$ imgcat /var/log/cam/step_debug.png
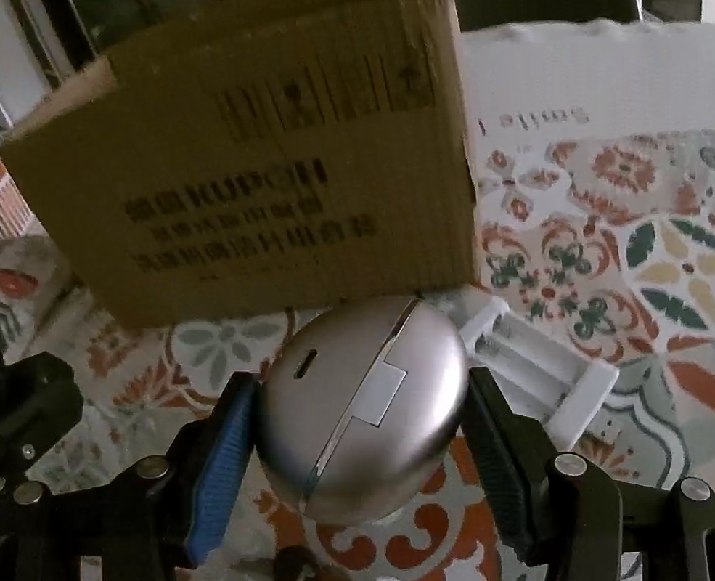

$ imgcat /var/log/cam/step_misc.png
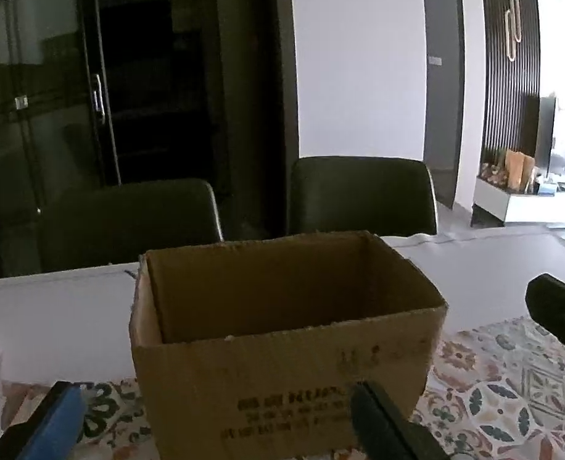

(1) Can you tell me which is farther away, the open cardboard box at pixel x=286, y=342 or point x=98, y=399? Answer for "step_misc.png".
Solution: point x=98, y=399
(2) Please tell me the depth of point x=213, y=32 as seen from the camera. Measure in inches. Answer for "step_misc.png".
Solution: about 56.3 inches
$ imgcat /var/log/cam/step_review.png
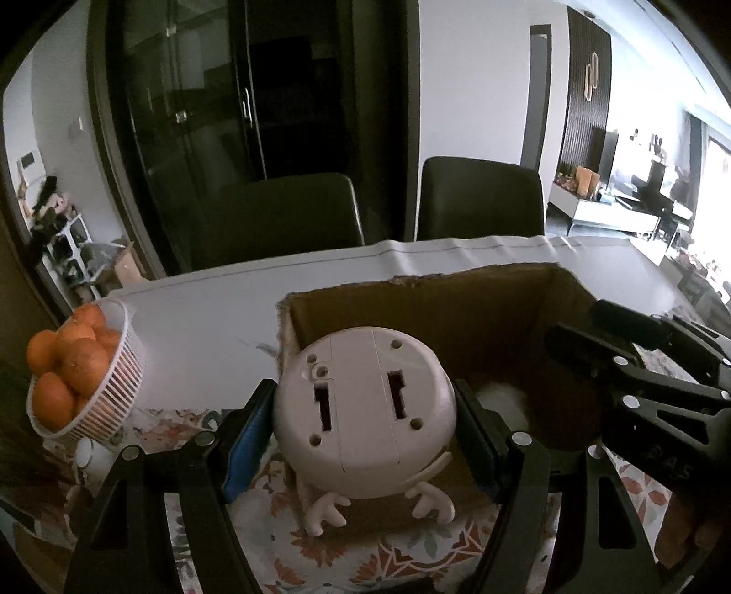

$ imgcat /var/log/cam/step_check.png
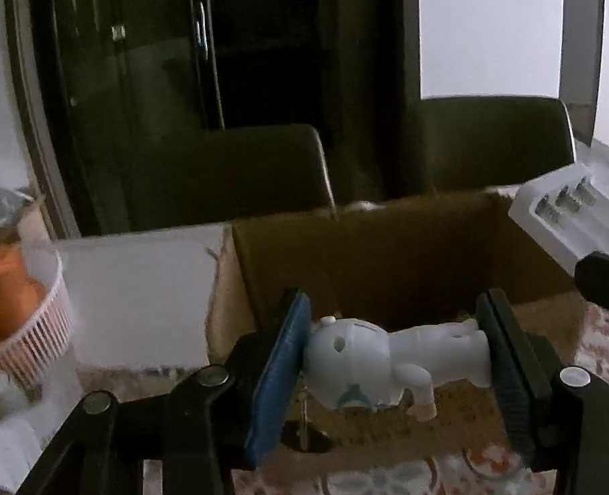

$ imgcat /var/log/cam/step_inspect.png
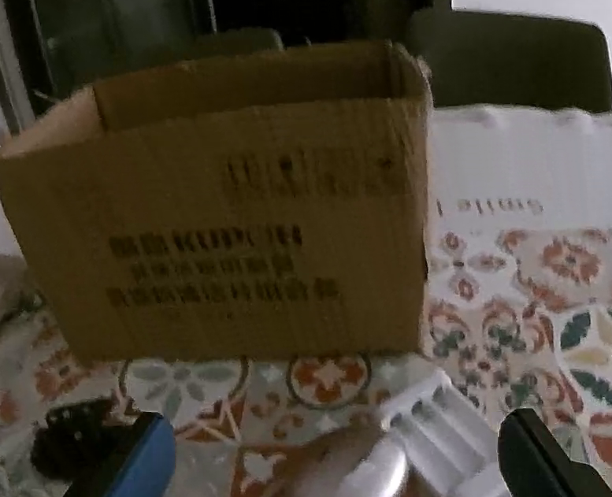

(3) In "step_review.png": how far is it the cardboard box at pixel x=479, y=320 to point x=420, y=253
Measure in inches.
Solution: about 10.9 inches
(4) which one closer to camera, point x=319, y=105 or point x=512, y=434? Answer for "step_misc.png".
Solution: point x=512, y=434
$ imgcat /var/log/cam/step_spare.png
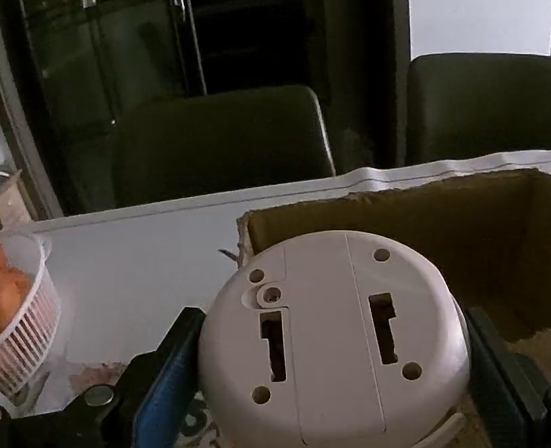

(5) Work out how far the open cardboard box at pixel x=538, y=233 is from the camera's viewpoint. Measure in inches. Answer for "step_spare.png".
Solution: about 11.0 inches
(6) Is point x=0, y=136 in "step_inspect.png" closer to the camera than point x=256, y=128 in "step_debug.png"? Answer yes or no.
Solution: no
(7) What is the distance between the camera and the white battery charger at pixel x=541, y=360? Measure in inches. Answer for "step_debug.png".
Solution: about 7.5 inches
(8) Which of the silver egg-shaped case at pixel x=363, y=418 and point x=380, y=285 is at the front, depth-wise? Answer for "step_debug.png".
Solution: the silver egg-shaped case at pixel x=363, y=418
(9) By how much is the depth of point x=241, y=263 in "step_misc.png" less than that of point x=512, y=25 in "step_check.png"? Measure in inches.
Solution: 32.6 inches
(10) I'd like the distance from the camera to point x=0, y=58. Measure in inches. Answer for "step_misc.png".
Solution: about 43.8 inches
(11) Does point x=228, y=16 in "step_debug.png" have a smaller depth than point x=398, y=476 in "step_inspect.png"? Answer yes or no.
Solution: no
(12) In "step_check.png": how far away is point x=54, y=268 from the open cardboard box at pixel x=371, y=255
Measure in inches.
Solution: about 15.8 inches
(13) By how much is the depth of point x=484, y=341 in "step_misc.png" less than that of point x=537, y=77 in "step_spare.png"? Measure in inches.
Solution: 8.9 inches
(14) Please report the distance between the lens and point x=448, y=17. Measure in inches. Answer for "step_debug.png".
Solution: about 5.1 inches
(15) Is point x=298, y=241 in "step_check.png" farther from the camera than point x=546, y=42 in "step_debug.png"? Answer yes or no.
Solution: no
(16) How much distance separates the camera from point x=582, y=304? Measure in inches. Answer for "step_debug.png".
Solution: about 8.3 inches
